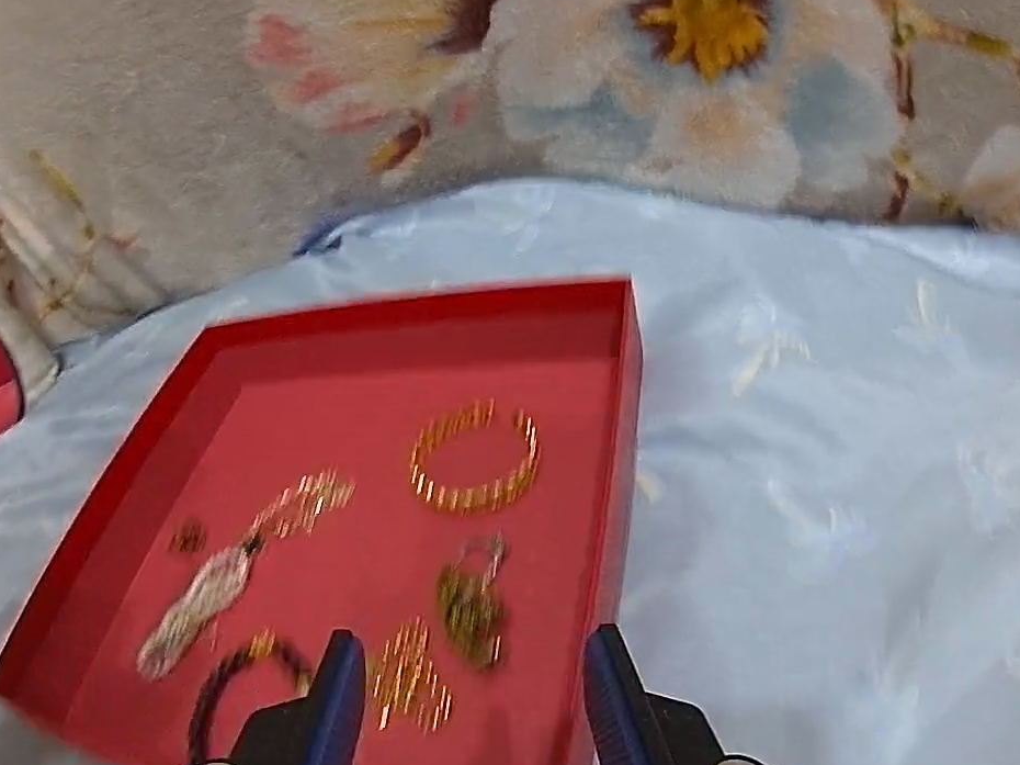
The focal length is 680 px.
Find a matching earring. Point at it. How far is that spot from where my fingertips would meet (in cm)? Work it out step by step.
Where the fingertips would meet: pixel (479, 669), depth ≈ 12.9 cm
Matching earring: pixel (472, 614), depth ≈ 25.2 cm
Forward = object depth - fingertip depth = 25.2 - 12.9 = 12.3 cm
Right of the fingertips ≈ -0.2 cm
Down from the fingertips ≈ 1.3 cm
Total distance = √(forward² + right² + down²) = √(12.3² + (-0.2)² + 1.3²) = 12.4 cm
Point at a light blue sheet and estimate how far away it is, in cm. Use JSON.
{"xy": [977, 529], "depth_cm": 21.4}
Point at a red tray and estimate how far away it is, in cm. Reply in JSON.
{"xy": [278, 401], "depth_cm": 37.9}
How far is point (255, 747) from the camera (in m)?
0.09
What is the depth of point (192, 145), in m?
0.40
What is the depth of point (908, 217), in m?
0.32
